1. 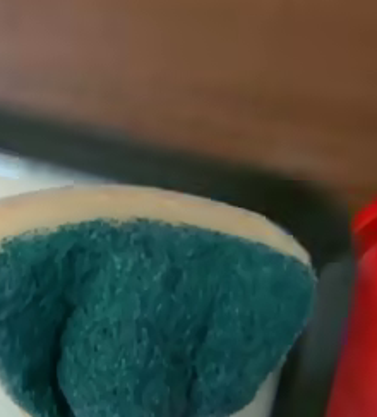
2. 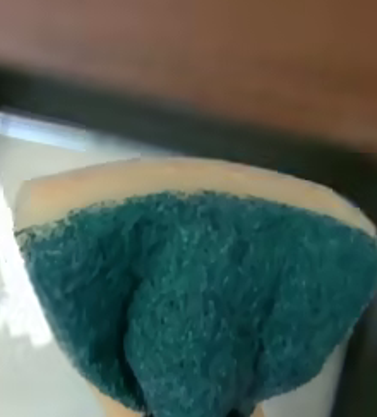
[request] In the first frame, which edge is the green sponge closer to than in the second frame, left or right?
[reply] left
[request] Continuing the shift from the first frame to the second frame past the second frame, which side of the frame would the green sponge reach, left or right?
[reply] right
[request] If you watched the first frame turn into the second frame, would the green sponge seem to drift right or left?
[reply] right
